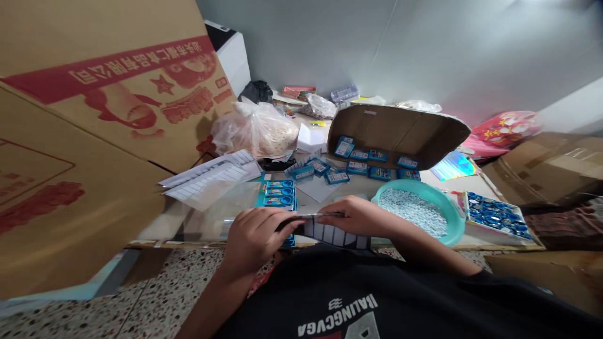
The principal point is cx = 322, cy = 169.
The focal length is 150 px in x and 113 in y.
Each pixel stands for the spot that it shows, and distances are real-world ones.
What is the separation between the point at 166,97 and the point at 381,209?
708 millimetres

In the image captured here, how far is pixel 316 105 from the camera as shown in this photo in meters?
0.912

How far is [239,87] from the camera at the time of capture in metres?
0.848

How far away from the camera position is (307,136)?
2.914ft

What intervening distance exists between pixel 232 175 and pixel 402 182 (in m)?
0.747

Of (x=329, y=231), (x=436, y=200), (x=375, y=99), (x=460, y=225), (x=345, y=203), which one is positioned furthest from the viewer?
(x=375, y=99)

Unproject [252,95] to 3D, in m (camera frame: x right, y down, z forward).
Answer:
(-0.401, -0.567, 0.857)

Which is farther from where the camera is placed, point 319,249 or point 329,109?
point 329,109

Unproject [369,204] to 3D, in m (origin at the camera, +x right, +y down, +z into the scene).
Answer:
(0.075, 0.073, 0.235)

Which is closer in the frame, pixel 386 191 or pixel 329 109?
pixel 386 191

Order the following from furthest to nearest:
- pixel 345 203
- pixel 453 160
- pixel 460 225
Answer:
pixel 453 160 > pixel 460 225 > pixel 345 203

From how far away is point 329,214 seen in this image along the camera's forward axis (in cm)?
25.3

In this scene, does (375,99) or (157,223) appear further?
(375,99)

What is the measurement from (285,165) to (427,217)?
25.46 inches

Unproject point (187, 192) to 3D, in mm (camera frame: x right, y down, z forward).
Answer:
(-520, 120, 576)

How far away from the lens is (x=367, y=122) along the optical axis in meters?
0.748

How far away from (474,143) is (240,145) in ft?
5.784

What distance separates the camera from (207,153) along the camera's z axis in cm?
66.6

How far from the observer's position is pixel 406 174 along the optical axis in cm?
73.4

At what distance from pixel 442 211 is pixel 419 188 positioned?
0.134 metres

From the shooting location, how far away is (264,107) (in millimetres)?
724

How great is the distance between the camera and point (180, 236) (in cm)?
50.7

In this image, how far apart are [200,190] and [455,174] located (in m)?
1.255
